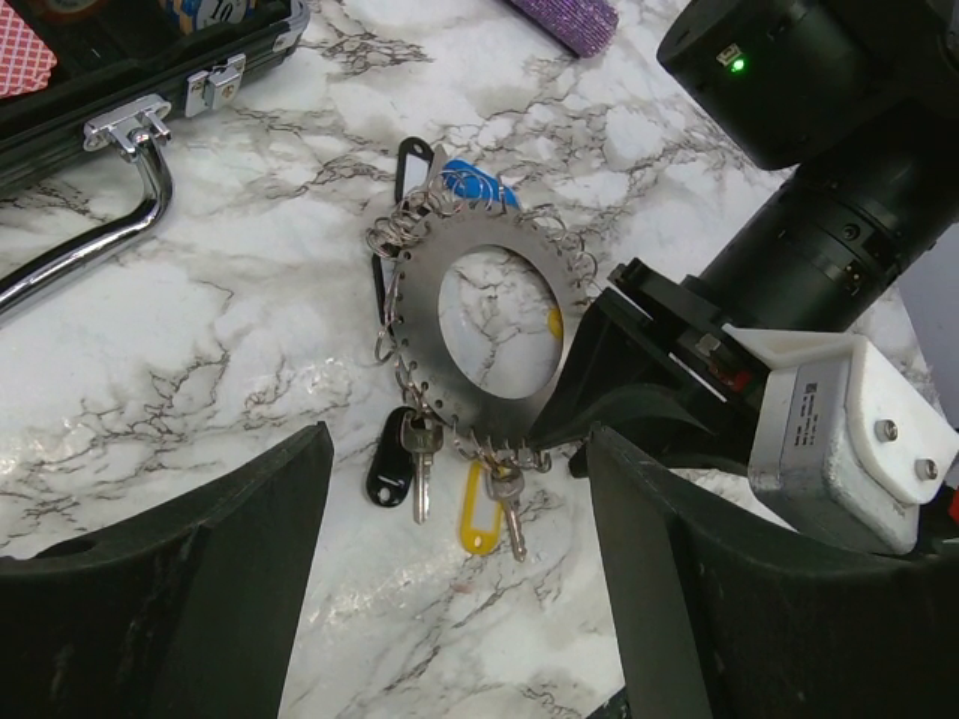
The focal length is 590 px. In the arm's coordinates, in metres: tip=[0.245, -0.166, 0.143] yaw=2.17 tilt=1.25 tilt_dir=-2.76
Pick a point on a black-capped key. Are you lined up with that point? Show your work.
Black-capped key: at (394, 468)
Going straight down, the gripper lands at: (305, 487)
Error right in the picture ≈ 0.040 m
Error up in the picture ≈ 0.010 m
Picture right, in the arm's axes = (cos(yaw), sin(yaw)) = (cos(2.17), sin(2.17)) = (-0.564, 0.826)
Picture up, in the arm's axes = (-sin(yaw), cos(yaw)) = (-0.826, -0.564)
Move = error right * picture right + error up * picture up = 0.040 * (-0.564, 0.826) + 0.010 * (-0.826, -0.564) = (-0.031, 0.027) m
Goal = tip + move = (0.245, -0.166) + (-0.031, 0.027) = (0.214, -0.139) m
Distance to move = sqrt((-0.031)^2 + 0.027^2) = 0.041 m
Lined up (within 0.02 m)? 0.041 >= 0.02, so no
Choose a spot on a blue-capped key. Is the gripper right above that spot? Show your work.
Blue-capped key: at (471, 183)
Going straight down, the gripper lands at: (305, 487)
Error right in the picture ≈ 0.076 m
Error up in the picture ≈ 0.173 m
Picture right, in the arm's axes = (cos(yaw), sin(yaw)) = (cos(2.17), sin(2.17)) = (-0.564, 0.826)
Picture up, in the arm's axes = (-sin(yaw), cos(yaw)) = (-0.826, -0.564)
Move = error right * picture right + error up * picture up = 0.076 * (-0.564, 0.826) + 0.173 * (-0.826, -0.564) = (-0.186, -0.035) m
Goal = tip + move = (0.245, -0.166) + (-0.186, -0.035) = (0.059, -0.201) m
Distance to move = sqrt((-0.186)^2 + (-0.035)^2) = 0.189 m
Lined up (within 0.02 m)? 0.189 >= 0.02, so no
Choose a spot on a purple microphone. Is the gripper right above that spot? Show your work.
Purple microphone: at (580, 23)
Going straight down, the gripper lands at: (305, 487)
Error right in the picture ≈ 0.146 m
Error up in the picture ≈ 0.312 m
Picture right, in the arm's axes = (cos(yaw), sin(yaw)) = (cos(2.17), sin(2.17)) = (-0.564, 0.826)
Picture up, in the arm's axes = (-sin(yaw), cos(yaw)) = (-0.826, -0.564)
Move = error right * picture right + error up * picture up = 0.146 * (-0.564, 0.826) + 0.312 * (-0.826, -0.564) = (-0.340, -0.055) m
Goal = tip + move = (0.245, -0.166) + (-0.340, -0.055) = (-0.095, -0.221) m
Distance to move = sqrt((-0.340)^2 + (-0.055)^2) = 0.344 m
Lined up (within 0.02 m)? 0.344 >= 0.02, so no
